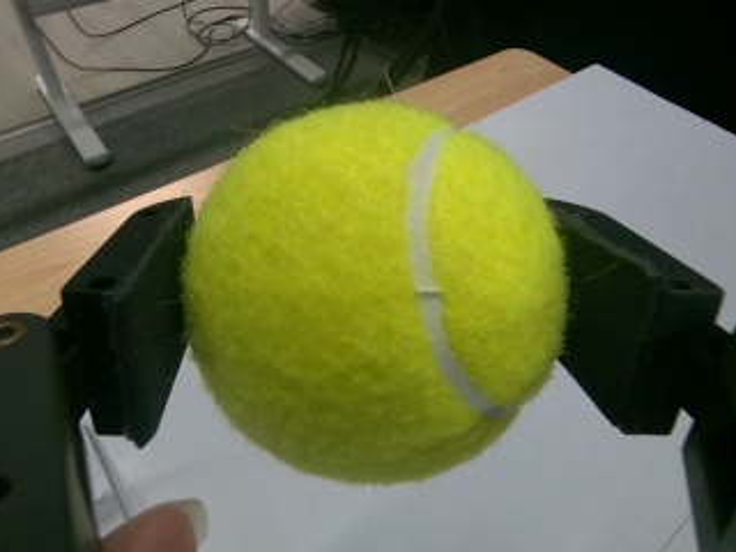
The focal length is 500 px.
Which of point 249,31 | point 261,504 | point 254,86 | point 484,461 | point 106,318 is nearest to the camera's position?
point 106,318

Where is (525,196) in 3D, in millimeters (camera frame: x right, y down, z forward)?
(27, -14, 90)

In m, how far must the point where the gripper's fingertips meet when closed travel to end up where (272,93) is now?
1.790

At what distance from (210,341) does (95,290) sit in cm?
2.1

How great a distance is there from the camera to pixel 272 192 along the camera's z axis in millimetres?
80

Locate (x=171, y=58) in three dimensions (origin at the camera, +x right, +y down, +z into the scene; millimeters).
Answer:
(-744, -821, 1826)

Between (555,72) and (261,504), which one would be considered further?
(555,72)

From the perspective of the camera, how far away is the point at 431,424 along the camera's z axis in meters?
0.080

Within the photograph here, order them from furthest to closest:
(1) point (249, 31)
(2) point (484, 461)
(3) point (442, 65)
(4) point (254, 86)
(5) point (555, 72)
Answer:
(1) point (249, 31)
(4) point (254, 86)
(3) point (442, 65)
(5) point (555, 72)
(2) point (484, 461)

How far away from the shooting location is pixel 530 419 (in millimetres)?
287

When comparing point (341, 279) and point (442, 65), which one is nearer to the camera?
point (341, 279)

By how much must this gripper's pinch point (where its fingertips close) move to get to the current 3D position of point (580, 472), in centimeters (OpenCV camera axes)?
(11.5, 10.9, 16.4)

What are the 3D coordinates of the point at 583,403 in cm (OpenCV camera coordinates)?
(12.4, 7.4, 29.8)

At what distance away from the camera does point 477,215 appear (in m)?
0.080

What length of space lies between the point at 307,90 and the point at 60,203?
906 millimetres

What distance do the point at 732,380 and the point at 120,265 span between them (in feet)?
0.307

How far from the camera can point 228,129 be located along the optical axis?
5.171ft

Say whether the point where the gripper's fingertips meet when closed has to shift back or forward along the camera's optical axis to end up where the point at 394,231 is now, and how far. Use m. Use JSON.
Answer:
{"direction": "back", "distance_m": 0.032}

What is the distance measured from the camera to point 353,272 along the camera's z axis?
0.075 meters

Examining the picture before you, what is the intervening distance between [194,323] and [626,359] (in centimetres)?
7.5

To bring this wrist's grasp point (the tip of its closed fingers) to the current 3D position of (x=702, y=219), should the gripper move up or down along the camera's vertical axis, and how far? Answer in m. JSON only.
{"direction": "up", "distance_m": 0.041}

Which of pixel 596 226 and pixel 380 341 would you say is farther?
pixel 596 226

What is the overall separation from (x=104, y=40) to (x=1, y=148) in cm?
70.1

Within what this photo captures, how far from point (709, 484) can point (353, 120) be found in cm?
7.7

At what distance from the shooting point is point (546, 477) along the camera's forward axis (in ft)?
0.878

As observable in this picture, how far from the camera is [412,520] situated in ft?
0.804

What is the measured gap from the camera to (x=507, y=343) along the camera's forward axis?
81 mm
